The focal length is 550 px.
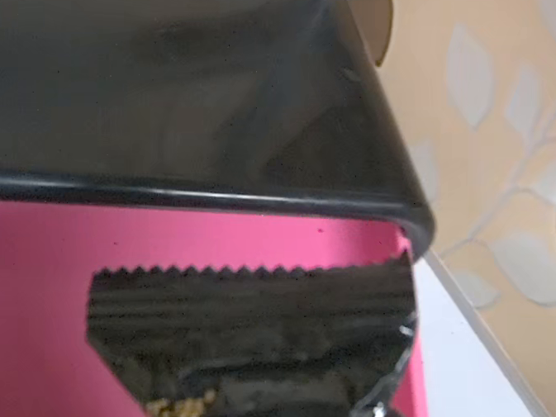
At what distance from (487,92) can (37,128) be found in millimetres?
387

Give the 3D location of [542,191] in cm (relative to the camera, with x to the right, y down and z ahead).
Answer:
(20.8, -1.5, 43.7)

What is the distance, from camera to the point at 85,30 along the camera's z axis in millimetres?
172

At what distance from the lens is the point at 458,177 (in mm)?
490

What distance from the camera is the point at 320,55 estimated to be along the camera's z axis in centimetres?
21.6

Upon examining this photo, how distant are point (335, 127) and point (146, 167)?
0.241ft

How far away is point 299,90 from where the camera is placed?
20.1 cm

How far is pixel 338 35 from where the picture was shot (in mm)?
228

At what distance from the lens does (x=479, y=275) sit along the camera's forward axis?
50.3cm

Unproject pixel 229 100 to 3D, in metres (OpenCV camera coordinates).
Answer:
(-0.016, -0.035, 0.183)

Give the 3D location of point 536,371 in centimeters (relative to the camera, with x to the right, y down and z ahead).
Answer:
(21.7, 12.4, 48.6)

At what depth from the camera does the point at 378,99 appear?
0.220 meters

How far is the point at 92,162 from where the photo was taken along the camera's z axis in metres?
0.149

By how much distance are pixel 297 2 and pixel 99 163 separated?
121mm

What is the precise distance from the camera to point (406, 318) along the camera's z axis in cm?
7.7

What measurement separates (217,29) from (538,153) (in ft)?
1.064

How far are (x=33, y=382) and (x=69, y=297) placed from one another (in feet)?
0.075
